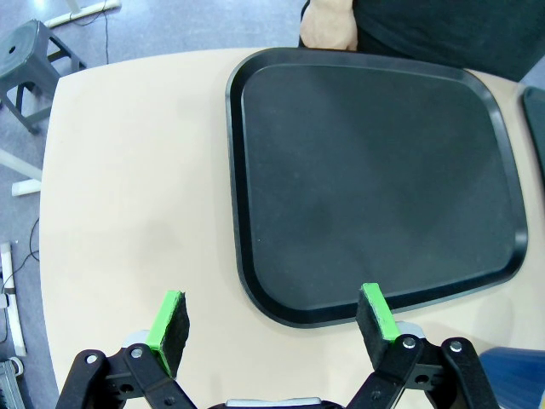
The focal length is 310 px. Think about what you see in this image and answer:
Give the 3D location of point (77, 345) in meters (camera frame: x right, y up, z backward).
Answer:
(-0.179, -0.125, -0.224)

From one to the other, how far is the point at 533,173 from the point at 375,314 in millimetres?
398

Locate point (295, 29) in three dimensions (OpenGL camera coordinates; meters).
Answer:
(0.107, 0.842, -1.277)

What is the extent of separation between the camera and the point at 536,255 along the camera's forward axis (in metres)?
0.298

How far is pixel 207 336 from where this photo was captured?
9.51 inches

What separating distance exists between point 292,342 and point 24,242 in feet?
4.354

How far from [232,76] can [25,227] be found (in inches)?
50.99

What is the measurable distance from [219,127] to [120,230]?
0.129 m

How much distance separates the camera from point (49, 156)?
0.251 metres

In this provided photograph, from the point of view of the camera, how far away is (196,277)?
250mm

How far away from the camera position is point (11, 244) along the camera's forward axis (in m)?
1.004

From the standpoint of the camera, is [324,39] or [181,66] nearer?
[181,66]

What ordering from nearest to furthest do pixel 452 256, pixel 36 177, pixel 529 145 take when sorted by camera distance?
pixel 452 256 < pixel 529 145 < pixel 36 177

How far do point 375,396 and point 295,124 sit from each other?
0.812ft

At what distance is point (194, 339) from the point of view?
0.787 feet

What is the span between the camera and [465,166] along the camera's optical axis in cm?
29.9

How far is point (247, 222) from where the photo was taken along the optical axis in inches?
10.13

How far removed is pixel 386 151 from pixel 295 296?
0.541ft

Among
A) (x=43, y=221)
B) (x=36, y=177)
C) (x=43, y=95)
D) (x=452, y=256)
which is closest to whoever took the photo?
(x=43, y=221)

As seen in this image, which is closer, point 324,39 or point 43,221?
point 43,221

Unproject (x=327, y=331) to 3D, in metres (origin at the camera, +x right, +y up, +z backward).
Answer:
(0.048, -0.107, -0.254)

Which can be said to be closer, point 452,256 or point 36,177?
point 452,256

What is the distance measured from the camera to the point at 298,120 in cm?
28.2
